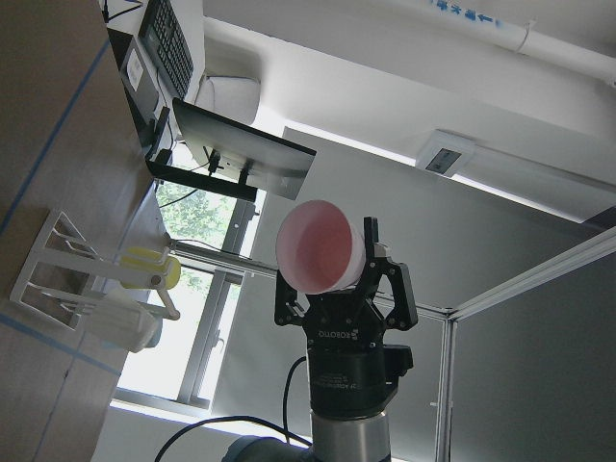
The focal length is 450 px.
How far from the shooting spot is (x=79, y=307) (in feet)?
2.54

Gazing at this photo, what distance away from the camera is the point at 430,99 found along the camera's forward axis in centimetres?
230.9

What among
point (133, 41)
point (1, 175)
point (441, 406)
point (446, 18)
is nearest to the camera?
point (1, 175)

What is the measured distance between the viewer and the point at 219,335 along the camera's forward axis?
2.59 meters

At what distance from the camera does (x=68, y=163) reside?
2.068 feet

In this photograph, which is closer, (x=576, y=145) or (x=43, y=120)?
(x=43, y=120)

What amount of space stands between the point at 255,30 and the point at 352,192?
1097 mm

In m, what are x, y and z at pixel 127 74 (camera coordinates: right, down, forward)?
(-0.335, -0.295, 0.829)

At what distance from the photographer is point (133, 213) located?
963 mm

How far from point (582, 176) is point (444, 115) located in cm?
95.2

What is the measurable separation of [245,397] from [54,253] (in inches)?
76.67

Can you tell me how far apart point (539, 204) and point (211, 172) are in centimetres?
243.5

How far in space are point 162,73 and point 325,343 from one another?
0.98m

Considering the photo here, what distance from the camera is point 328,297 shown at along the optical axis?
1.504ft

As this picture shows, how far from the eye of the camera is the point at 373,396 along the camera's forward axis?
0.43m

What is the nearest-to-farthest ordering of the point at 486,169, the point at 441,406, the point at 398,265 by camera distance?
1. the point at 398,265
2. the point at 441,406
3. the point at 486,169

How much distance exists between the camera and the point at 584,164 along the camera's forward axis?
250.4 centimetres

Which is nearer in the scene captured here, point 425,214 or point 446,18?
point 446,18

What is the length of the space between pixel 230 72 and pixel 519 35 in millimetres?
1508

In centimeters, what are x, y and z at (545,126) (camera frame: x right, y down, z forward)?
(122.0, -55.2, 230.3)

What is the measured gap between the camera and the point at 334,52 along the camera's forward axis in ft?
7.21

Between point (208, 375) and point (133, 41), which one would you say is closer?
point (133, 41)

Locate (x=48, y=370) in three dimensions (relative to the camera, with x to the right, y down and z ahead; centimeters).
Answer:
(-43.1, 22.6, 74.0)
